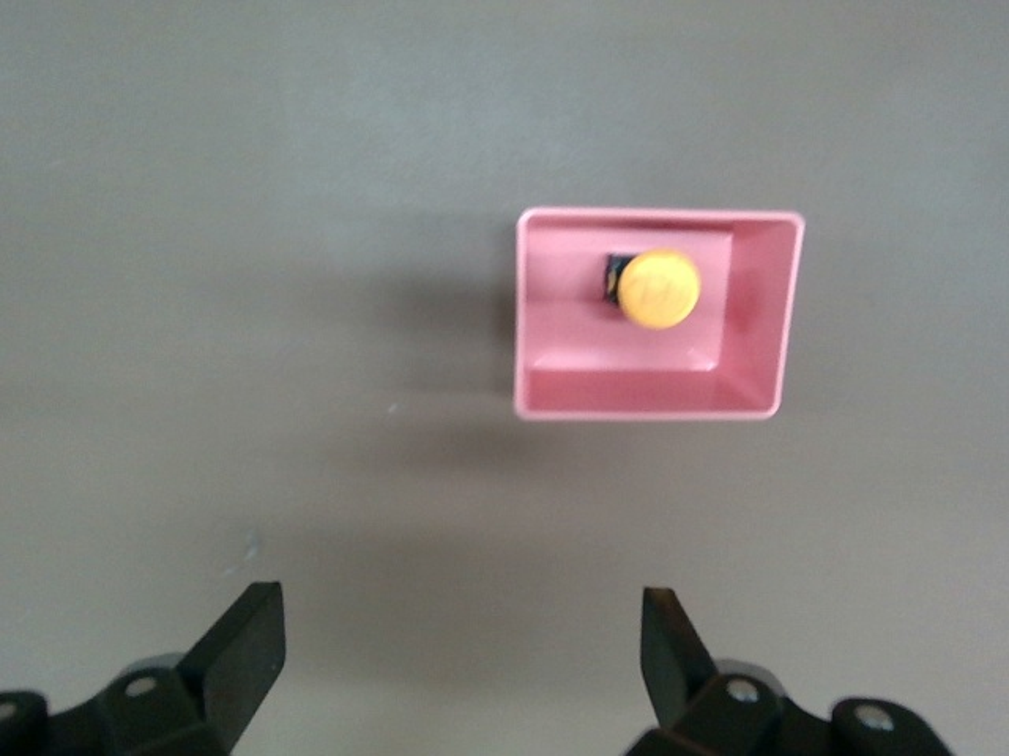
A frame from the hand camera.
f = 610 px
The width across the yellow button works out to 40 millimetres.
Along the camera's viewing axis, the yellow button is 299 millimetres out.
